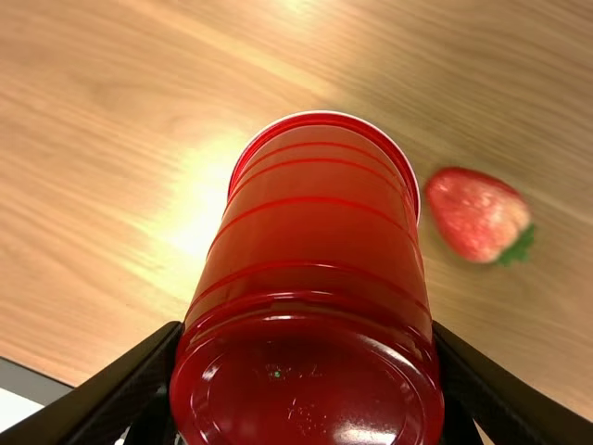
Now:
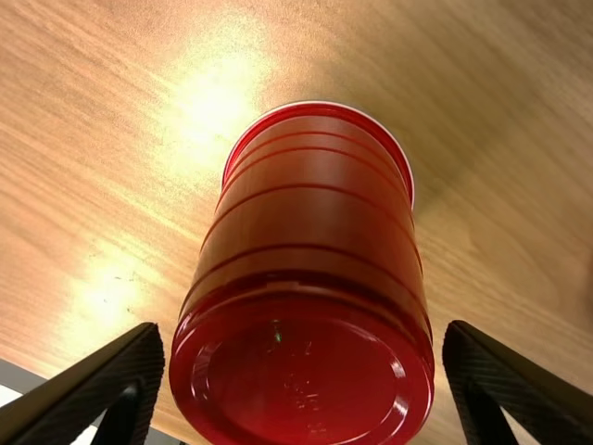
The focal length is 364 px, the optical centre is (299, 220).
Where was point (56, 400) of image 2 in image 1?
on the gripper
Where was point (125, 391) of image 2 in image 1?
on the gripper
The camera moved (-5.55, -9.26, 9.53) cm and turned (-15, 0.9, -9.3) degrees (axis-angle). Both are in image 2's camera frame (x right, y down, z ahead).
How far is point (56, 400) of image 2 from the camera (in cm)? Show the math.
Same point in image 1: it moves with the camera, so can't triangulate
Estimated depth ≈ 5.9 cm
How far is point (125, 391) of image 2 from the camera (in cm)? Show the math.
Same point in image 1: it moves with the camera, so can't triangulate
Estimated depth ≈ 7.8 cm
